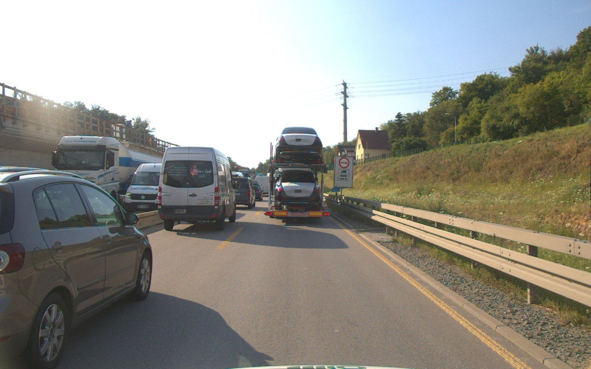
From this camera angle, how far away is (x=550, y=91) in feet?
237

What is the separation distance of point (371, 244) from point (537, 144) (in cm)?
3617

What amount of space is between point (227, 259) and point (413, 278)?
3.88 m

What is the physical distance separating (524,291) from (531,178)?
1381 inches

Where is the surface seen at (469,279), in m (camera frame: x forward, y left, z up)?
(7.99, -2.73, -1.49)

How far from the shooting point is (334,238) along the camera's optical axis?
46.9ft

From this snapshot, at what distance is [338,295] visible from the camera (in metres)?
6.96

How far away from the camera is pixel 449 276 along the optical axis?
825 cm

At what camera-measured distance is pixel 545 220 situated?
643 inches

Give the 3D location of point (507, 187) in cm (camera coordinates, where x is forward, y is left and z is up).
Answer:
(3507, -1461, -37)

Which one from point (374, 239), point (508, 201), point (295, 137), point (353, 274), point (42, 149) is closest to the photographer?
point (353, 274)

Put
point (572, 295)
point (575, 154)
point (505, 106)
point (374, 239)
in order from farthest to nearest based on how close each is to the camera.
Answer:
point (505, 106)
point (575, 154)
point (374, 239)
point (572, 295)

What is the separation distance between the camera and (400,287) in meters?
7.43

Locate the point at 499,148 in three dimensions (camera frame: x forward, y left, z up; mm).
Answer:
(47192, -18911, 2944)

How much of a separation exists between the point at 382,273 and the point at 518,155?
38.4 meters

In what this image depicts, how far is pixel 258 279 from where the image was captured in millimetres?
8142

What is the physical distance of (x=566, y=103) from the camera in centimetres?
6816

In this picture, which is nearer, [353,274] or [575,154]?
[353,274]

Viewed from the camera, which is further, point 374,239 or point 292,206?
point 292,206

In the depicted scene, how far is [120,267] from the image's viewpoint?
18.4 feet

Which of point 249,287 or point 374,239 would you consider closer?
point 249,287

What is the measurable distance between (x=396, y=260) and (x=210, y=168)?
278 inches

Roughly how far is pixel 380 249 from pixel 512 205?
708 inches
